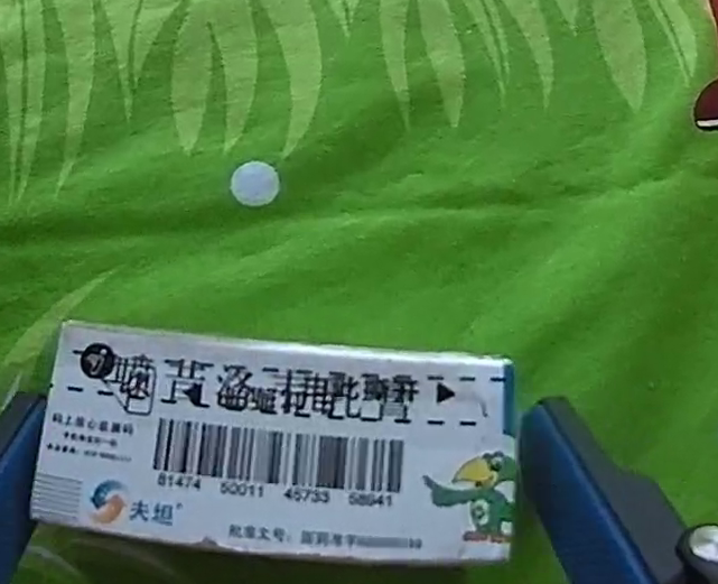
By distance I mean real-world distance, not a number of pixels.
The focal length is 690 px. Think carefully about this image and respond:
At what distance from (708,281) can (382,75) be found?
91 millimetres

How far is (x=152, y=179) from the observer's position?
0.452ft

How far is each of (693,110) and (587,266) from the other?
0.060 meters

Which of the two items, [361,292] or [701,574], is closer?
[701,574]

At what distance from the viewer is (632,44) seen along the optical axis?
0.553ft

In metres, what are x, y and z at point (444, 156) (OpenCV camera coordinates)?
(0.019, -0.029, 0.149)

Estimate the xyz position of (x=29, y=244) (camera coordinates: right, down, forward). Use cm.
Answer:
(-6.7, -0.9, 13.0)

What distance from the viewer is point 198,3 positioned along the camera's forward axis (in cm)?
15.5

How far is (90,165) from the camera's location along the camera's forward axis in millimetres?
137

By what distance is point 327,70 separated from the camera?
15.2 centimetres

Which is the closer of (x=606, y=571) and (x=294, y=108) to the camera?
(x=606, y=571)

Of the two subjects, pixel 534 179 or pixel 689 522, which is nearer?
pixel 689 522

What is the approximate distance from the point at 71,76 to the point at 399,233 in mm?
84

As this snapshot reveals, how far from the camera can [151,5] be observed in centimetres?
15.3

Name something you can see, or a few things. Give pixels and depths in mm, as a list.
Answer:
- flat medicine carton [283, 457]: 100 mm

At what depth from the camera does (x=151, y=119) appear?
5.62 inches

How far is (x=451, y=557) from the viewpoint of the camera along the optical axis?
98 mm

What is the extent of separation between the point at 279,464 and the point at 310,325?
0.039 m
